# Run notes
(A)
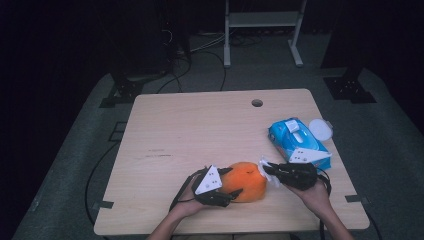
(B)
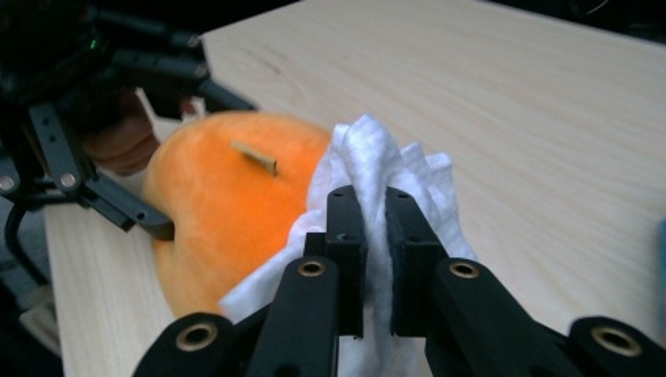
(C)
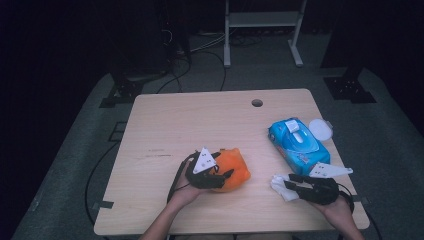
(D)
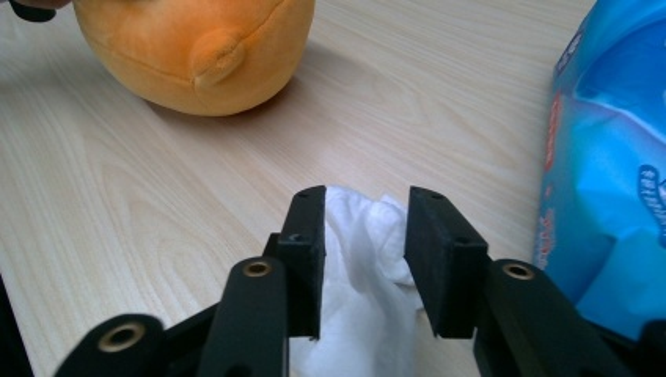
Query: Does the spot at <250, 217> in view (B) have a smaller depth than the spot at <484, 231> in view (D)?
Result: yes
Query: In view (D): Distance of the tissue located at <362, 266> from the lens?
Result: around 14 cm
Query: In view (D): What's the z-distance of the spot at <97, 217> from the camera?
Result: around 19 cm
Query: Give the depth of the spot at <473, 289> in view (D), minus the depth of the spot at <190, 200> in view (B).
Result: -7 cm
